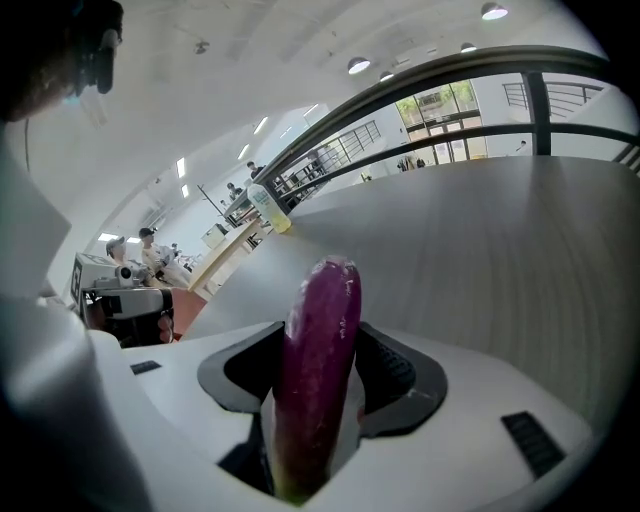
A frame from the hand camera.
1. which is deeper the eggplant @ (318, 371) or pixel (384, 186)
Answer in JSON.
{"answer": "pixel (384, 186)"}
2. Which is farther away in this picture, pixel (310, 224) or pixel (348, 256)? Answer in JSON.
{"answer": "pixel (310, 224)"}
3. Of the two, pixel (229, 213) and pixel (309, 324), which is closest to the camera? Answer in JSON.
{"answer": "pixel (309, 324)"}
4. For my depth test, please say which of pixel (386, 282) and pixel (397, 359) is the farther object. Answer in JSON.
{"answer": "pixel (386, 282)"}
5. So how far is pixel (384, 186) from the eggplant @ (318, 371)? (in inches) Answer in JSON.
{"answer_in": 16.2}
